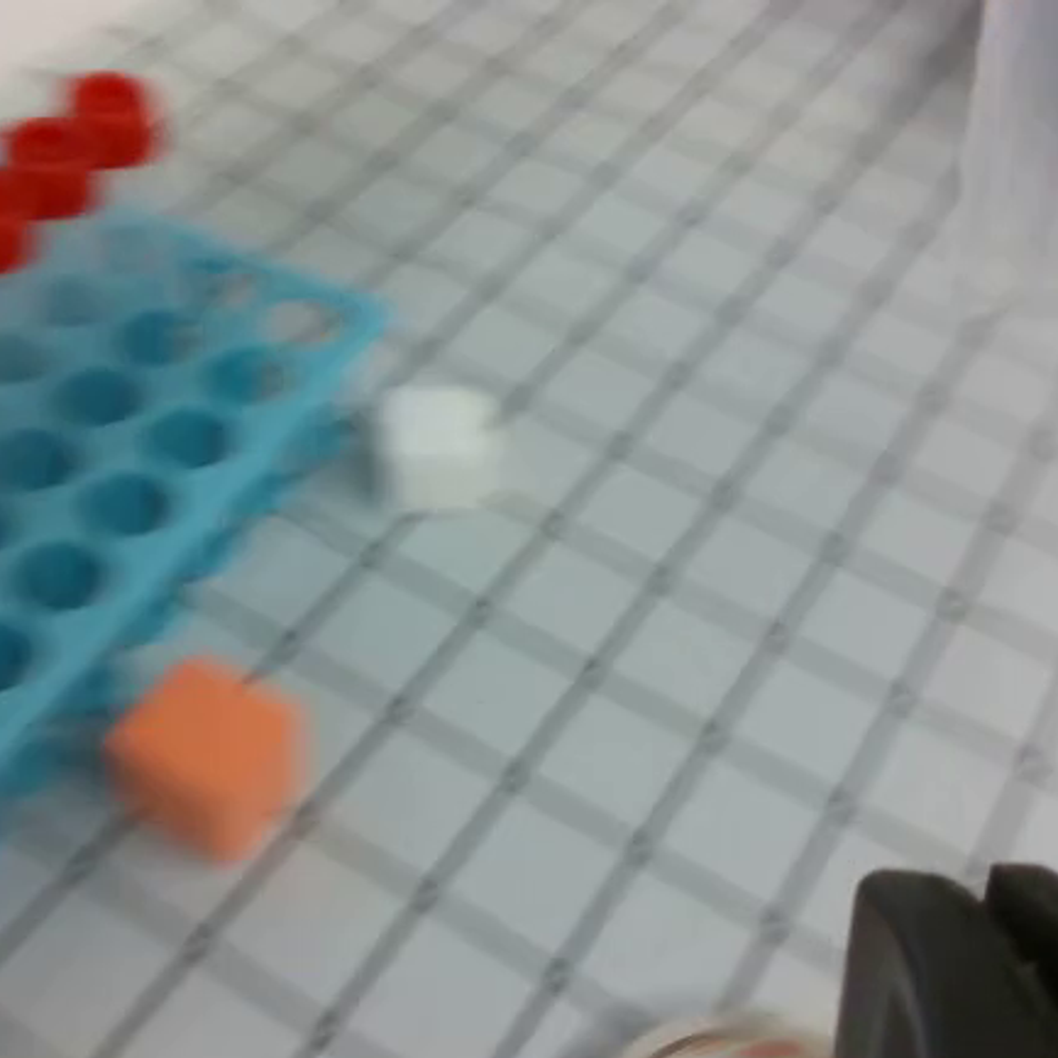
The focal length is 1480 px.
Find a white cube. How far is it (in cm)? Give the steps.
Location: (438, 445)
Endpoints: (437, 387), (437, 509)
Apparent size = 509 − 387 = 122 px
Actual size ≈ 4.3 cm
Depth = focal length × actual size / apparent size = 1480 × 4.3 / 122 = 52.2 cm
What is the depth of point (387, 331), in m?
0.572
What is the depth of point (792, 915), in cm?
40.4
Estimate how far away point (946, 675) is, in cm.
46.4
